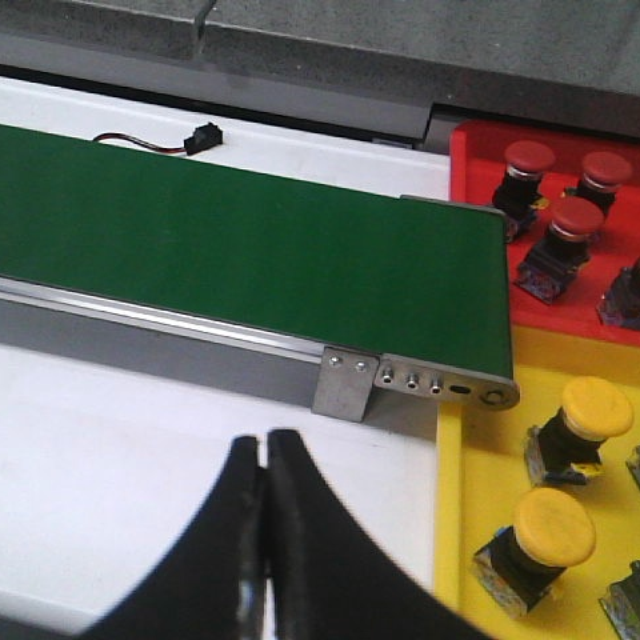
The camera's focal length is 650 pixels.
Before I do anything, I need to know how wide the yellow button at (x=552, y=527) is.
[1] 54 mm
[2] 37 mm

[2]

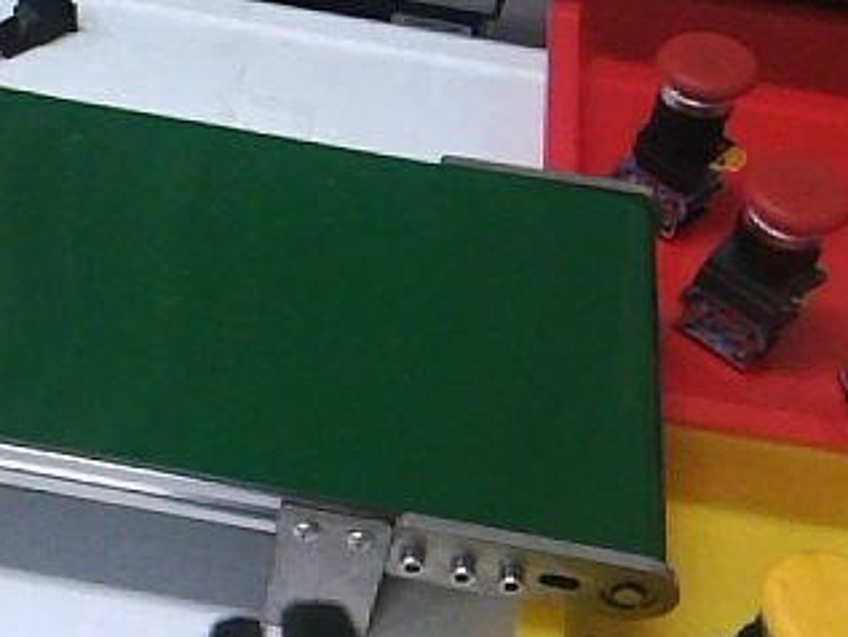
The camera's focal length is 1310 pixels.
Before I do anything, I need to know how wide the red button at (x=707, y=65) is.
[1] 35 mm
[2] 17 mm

[1]

